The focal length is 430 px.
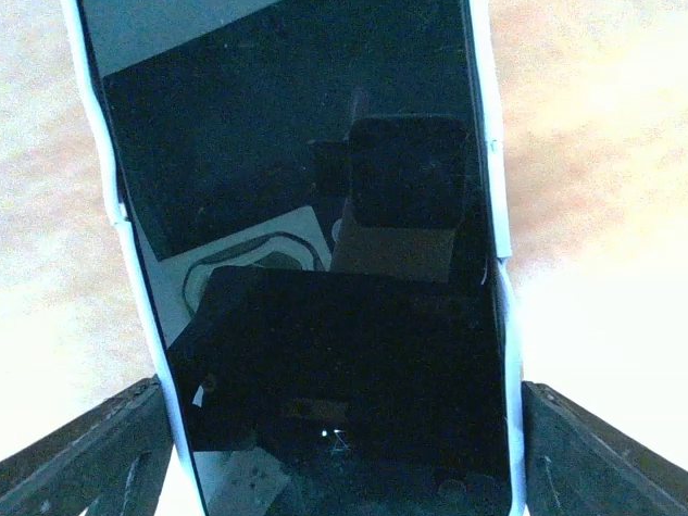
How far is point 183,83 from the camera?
0.264 ft

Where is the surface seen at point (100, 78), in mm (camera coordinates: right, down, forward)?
(-48, -35, 82)

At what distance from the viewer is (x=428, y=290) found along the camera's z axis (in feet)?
0.273

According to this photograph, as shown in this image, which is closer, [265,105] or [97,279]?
[265,105]

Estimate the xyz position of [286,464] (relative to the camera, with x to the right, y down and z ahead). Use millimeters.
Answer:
(-13, 45, 93)

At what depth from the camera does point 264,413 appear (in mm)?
91

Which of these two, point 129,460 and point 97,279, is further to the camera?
point 97,279

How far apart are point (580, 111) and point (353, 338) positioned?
0.216 ft

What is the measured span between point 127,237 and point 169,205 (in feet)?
0.036

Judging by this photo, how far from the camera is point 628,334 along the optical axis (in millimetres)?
95

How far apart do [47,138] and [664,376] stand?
0.151 metres

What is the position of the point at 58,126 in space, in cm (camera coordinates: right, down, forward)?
(-6.5, -3.0, 9.5)

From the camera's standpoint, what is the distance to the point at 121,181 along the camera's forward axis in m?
0.084

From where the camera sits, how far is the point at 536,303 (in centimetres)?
9.5

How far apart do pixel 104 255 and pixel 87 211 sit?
0.43 inches

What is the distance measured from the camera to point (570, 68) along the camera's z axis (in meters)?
0.085

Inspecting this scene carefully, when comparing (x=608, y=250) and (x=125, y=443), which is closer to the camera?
(x=125, y=443)

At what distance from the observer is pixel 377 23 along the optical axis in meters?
0.075

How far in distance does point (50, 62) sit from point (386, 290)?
0.290ft

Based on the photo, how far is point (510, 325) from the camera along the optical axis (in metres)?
0.083

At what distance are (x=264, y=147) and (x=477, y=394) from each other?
0.065 meters
